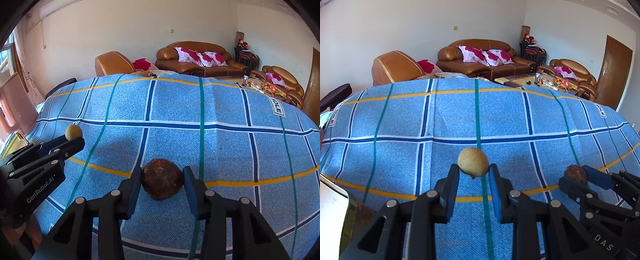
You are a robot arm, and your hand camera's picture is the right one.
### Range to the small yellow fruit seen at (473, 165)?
10.9cm

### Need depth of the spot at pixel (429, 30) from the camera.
177.0cm

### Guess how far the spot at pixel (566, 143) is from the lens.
19.0cm

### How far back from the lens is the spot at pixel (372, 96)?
18.9cm

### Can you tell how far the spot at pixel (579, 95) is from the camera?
221.2cm

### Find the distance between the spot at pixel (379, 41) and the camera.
129.7cm

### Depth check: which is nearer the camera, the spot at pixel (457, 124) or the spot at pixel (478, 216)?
The spot at pixel (478, 216)

